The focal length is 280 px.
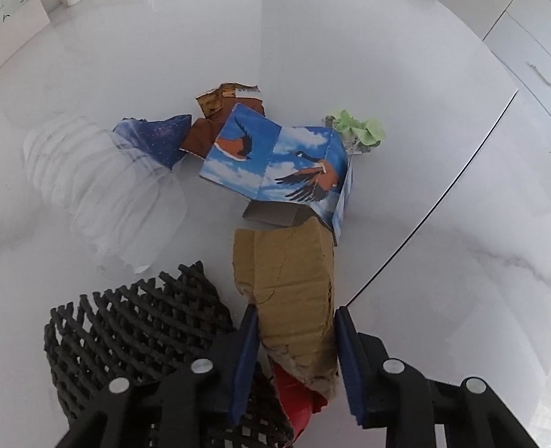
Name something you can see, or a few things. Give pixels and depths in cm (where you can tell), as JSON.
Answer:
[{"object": "crumpled green paper", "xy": [360, 129], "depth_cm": 16.1}, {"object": "black foam net", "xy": [140, 340]}, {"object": "red scrap", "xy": [299, 402], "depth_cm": 9.6}, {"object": "blue sky-and-bird printed box", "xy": [279, 160], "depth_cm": 13.8}, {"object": "crushed clear plastic bottle", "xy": [95, 182]}, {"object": "brown wrapper", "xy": [220, 102], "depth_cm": 17.0}]

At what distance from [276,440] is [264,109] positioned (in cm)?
20.8

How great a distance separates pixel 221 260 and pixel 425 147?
0.577 ft

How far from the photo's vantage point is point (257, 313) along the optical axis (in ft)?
0.350

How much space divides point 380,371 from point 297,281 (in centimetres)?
4.9

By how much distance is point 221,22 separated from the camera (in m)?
0.236

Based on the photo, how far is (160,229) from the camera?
16.1cm

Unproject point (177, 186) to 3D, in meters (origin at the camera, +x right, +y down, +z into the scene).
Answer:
(-0.063, -0.025, 0.170)

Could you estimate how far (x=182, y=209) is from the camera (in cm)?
16.6

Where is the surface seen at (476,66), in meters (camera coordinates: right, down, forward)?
(0.261, -0.223, 0.253)

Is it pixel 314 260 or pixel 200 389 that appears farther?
pixel 314 260

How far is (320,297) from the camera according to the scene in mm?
103

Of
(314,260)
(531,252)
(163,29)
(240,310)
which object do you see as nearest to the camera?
(314,260)

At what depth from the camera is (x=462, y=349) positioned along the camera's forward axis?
0.473 feet

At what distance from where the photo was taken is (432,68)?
0.234 meters

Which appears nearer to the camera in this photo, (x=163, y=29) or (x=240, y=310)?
(x=240, y=310)

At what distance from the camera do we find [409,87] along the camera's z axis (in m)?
0.217

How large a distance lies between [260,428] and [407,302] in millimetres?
115
